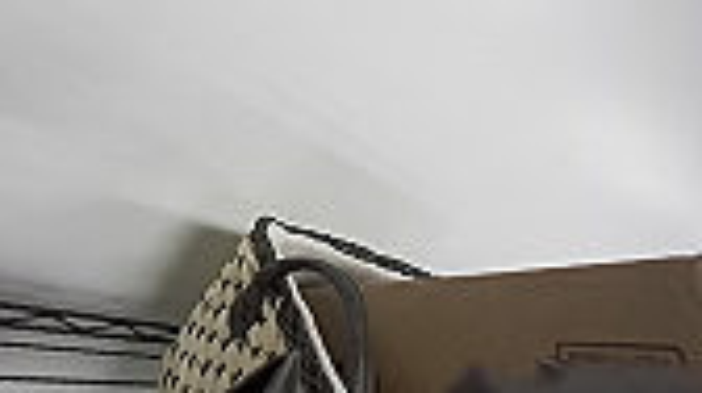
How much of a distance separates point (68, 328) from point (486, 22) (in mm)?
538

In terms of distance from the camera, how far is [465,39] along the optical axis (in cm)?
41.8

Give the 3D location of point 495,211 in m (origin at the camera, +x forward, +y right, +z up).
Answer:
(0.541, 0.215, -0.006)

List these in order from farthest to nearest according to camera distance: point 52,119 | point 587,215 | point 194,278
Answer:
1. point 587,215
2. point 194,278
3. point 52,119

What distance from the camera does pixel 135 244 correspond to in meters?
0.369

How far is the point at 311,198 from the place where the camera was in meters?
0.421

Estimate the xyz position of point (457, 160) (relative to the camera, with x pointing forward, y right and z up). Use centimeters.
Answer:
(47.8, 14.2, 5.9)

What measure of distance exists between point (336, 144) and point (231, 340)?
22.9 centimetres

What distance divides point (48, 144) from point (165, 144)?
0.288ft

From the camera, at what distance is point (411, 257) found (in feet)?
1.692

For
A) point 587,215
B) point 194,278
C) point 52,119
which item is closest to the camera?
point 52,119

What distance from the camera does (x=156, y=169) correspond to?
34.7cm

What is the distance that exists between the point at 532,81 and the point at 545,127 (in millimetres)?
72

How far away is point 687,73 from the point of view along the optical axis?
1.933 ft

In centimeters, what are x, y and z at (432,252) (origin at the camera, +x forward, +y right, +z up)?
(52.6, 12.1, -6.5)

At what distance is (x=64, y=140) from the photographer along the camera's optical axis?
31.0 centimetres

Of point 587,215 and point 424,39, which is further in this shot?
point 587,215

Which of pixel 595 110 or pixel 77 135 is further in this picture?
pixel 595 110

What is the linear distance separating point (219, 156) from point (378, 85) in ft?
0.594

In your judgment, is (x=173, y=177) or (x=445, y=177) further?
(x=445, y=177)

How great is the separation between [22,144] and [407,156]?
365 mm

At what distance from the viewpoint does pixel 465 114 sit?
0.456 metres

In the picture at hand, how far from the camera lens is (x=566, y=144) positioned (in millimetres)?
540
